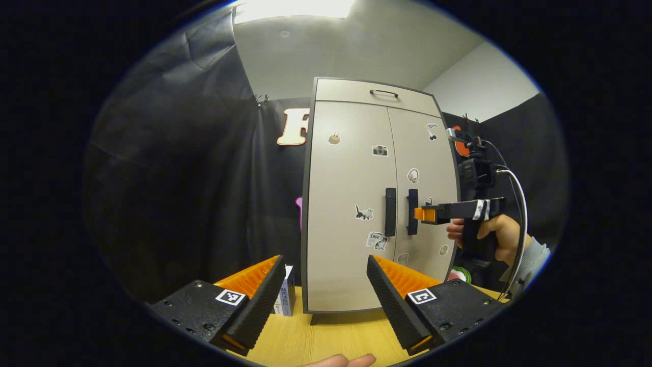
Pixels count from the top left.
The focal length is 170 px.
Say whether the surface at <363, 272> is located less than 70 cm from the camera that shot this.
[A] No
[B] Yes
[B] Yes
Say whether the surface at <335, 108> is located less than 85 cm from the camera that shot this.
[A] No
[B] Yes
[B] Yes
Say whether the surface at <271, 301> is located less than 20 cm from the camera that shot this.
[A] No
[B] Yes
[B] Yes
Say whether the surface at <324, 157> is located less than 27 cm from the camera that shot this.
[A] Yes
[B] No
[B] No
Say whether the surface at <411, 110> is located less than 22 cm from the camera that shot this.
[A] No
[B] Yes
[A] No
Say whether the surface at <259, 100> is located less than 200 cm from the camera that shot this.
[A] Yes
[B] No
[A] Yes
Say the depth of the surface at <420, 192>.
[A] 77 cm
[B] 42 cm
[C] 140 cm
[B] 42 cm
